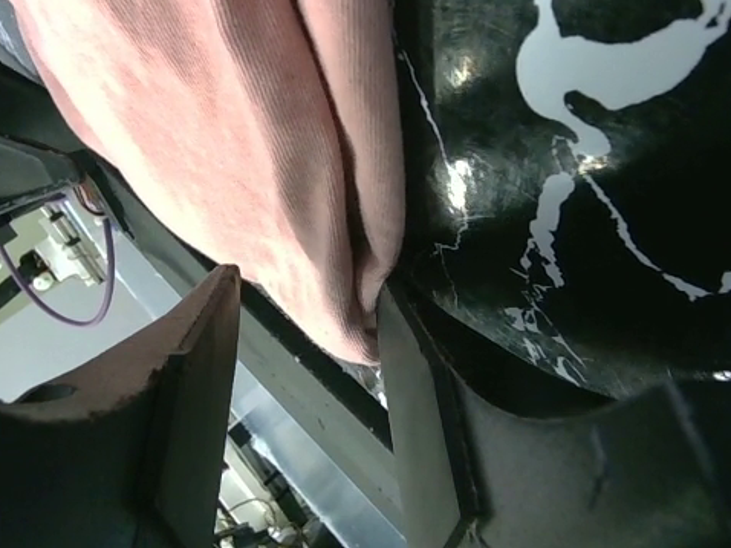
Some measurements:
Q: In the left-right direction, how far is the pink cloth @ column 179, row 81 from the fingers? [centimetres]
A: 2.7cm to the left
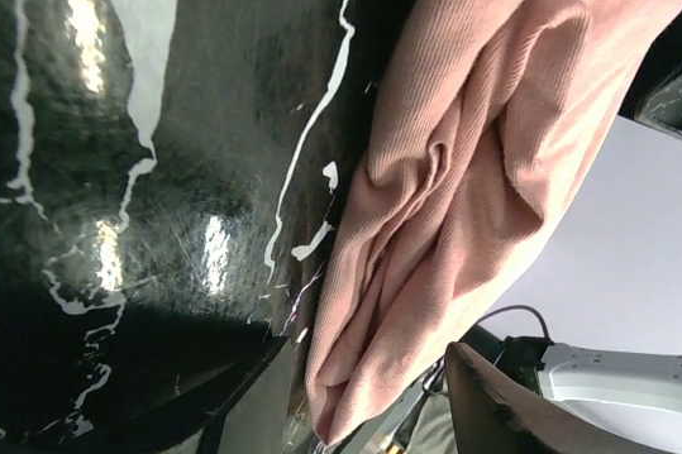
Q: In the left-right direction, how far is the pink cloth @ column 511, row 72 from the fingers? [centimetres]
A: 3.2cm to the right
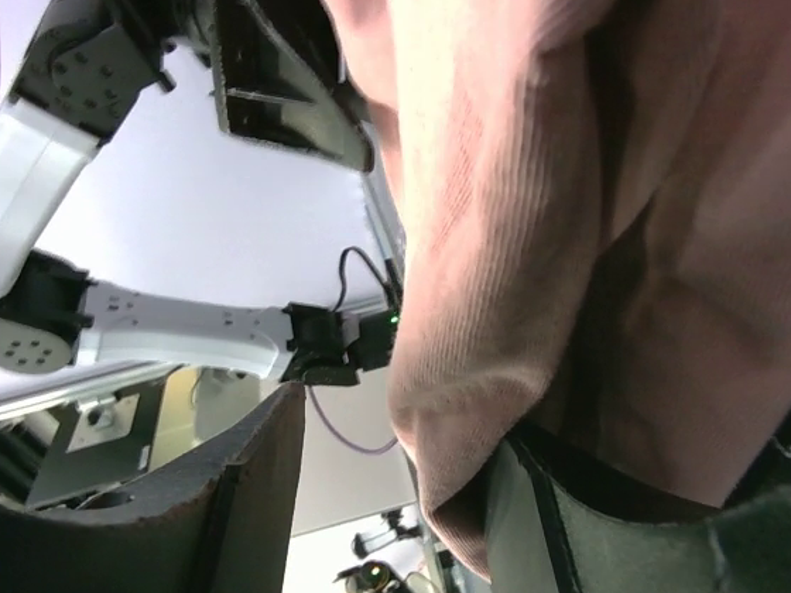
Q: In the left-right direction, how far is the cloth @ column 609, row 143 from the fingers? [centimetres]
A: 3.4cm to the right
